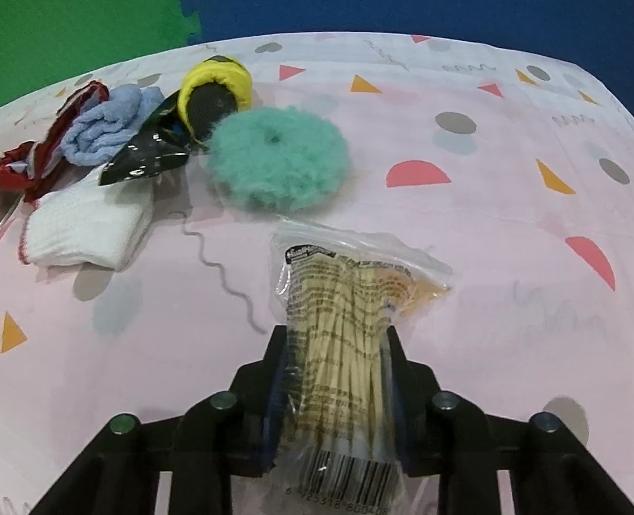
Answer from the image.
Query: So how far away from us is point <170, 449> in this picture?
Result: 6.7 cm
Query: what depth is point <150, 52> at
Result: 37.8 cm
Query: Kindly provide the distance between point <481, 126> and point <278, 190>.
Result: 16.5 cm
